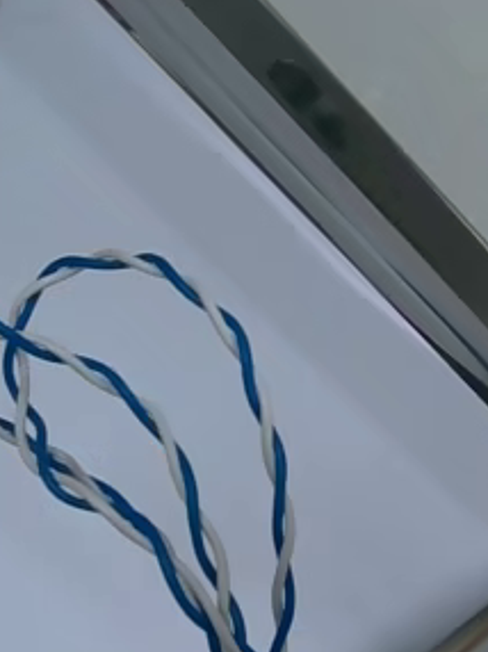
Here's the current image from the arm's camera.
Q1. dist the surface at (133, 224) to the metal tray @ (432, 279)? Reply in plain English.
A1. roughly 7.1 cm

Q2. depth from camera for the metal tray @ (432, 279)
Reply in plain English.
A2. Roughly 19.4 cm from the viewpoint.

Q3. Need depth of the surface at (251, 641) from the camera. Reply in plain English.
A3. Approximately 23.1 cm.

